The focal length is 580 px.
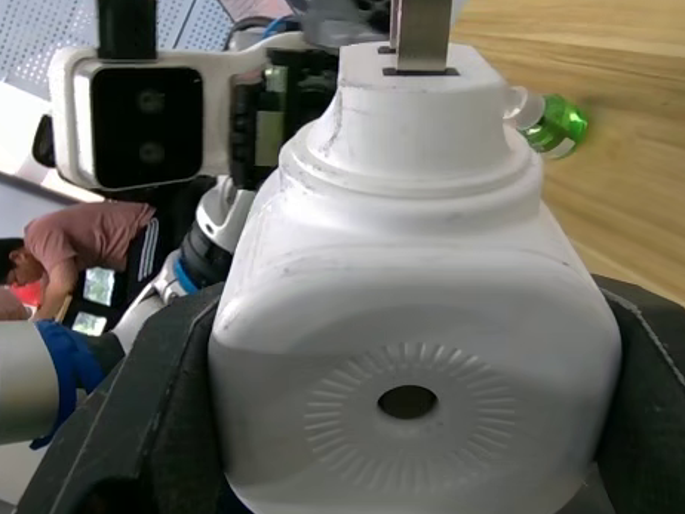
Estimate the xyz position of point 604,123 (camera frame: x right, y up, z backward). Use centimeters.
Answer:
(18.9, 9.6, -41.1)

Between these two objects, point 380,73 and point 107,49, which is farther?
point 107,49

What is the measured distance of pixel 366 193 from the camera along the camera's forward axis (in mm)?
73

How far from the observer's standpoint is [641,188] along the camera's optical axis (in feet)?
1.199

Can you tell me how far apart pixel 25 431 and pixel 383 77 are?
0.990 ft

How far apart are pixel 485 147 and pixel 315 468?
0.169ft

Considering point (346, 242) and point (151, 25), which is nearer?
point (346, 242)

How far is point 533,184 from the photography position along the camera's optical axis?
0.077 metres

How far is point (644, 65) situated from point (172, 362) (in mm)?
427

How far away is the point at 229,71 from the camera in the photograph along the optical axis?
204 mm

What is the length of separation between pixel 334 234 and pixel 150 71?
0.470 ft

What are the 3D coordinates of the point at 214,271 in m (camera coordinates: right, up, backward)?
(-0.074, -0.009, -0.337)

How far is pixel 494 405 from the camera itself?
0.257 ft

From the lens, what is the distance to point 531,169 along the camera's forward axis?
0.079 meters

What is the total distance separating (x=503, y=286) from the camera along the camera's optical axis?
6.9 cm

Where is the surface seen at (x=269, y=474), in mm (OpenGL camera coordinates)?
(-11, -32, -86)

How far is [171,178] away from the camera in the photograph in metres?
0.202

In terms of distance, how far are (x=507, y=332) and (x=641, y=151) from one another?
0.360 meters

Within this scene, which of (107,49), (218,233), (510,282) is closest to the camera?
(510,282)

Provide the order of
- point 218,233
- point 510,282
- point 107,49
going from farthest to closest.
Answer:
point 218,233 > point 107,49 > point 510,282

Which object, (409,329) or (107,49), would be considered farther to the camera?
(107,49)

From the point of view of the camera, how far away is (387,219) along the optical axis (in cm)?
7.1

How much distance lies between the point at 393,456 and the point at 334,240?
3.4 cm
